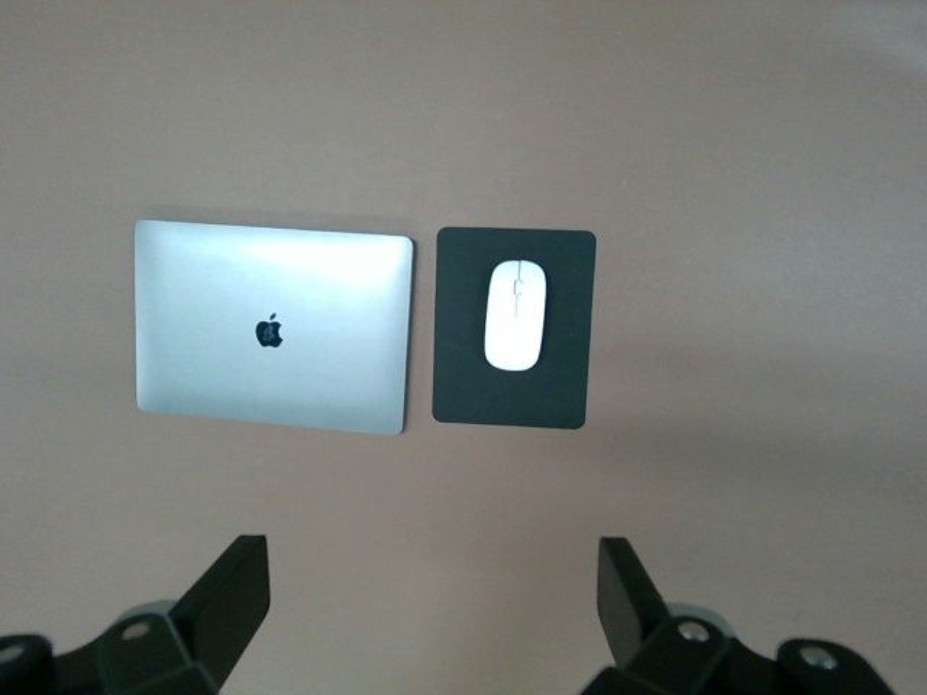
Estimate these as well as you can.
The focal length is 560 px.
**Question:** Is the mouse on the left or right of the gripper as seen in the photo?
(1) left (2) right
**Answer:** 2

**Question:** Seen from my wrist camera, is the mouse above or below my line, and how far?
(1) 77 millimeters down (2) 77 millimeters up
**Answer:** 2

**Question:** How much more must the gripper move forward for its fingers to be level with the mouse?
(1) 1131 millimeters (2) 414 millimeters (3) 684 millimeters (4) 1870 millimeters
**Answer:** 2

